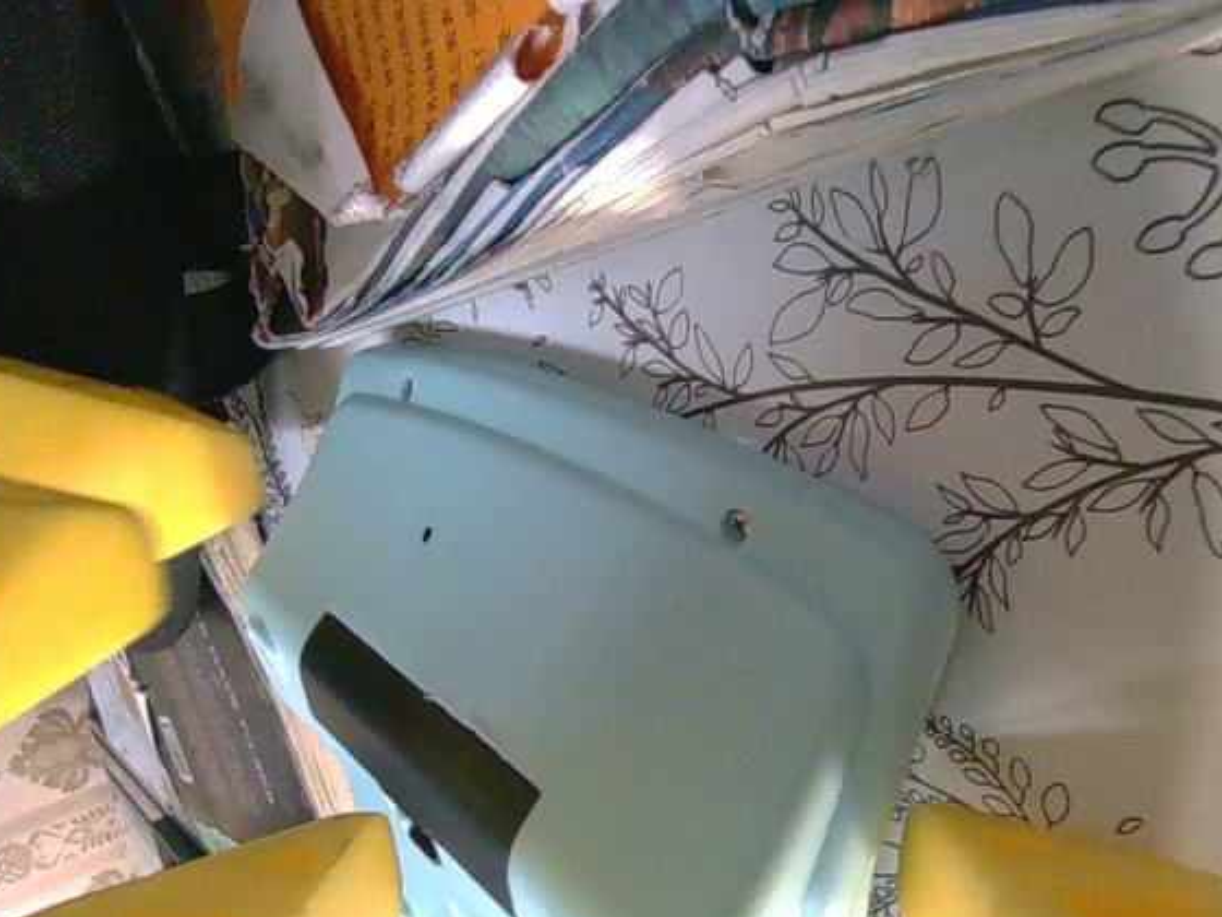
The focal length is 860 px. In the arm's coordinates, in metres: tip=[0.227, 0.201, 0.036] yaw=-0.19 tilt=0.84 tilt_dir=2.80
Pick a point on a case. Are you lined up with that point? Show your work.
Case: at (612, 699)
Going straight down, the gripper lands at: (650, 848)
Gap right in the image ~ -0.006 m
Gap up in the image ~ 0.016 m
Image right, in the arm's axes = (cos(yaw), sin(yaw)) = (cos(-0.19), sin(-0.19)) = (0.982, -0.189)
Image up, in the arm's axes = (-sin(yaw), cos(yaw)) = (0.189, 0.982)
Move = gap right * image right + gap up * image up = -0.006 * (0.982, -0.189) + 0.016 * (0.189, 0.982) = (-0.003, 0.017) m
Target = tip + move = (0.227, 0.201) + (-0.003, 0.017) = (0.224, 0.218) m
Length of the move = sqrt((-0.003)**2 + 0.017**2) = 0.017 m
Lined up (within 0.02 m)? 0.017 < 0.02, so yes
